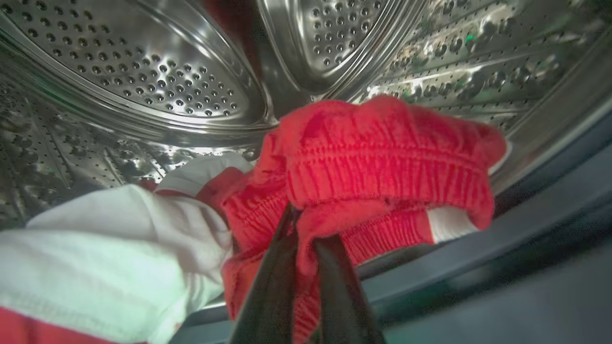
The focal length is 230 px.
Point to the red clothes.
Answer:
(382, 162)

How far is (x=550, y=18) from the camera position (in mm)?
168
